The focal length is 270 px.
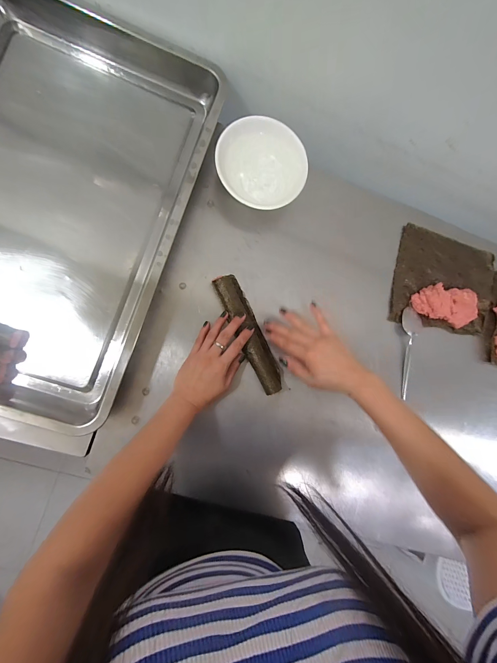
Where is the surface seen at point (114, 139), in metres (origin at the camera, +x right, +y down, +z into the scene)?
(-0.225, -0.323, 0.459)

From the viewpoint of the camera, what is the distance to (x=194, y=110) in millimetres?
461

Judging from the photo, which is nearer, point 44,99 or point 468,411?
point 44,99

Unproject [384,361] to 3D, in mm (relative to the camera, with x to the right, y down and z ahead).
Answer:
(251, 56, 505)

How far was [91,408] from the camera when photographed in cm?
40.2

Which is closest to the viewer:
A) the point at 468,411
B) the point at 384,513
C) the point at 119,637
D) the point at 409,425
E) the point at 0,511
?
the point at 119,637

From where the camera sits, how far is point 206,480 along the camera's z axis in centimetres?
42.8

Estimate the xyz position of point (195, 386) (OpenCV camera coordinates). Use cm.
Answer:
(-7.9, 8.1, 40.4)

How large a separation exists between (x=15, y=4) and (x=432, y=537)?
1.095 metres

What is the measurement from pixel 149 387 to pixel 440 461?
0.404m

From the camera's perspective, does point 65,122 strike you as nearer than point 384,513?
Yes

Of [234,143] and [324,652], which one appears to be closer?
[324,652]

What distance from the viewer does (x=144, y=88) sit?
1.492 ft

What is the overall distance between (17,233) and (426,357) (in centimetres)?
78.2

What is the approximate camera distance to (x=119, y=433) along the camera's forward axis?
417 millimetres

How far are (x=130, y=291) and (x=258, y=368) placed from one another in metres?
0.237

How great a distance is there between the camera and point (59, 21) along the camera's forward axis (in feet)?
1.426

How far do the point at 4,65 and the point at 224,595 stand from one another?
2.374 ft

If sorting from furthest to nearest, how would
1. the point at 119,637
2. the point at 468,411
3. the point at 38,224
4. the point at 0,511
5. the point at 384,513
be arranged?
the point at 0,511
the point at 468,411
the point at 384,513
the point at 38,224
the point at 119,637

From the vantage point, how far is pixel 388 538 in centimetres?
48.6

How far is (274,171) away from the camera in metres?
0.462

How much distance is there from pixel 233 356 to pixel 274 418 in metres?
0.141

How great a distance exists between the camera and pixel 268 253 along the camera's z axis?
0.476m
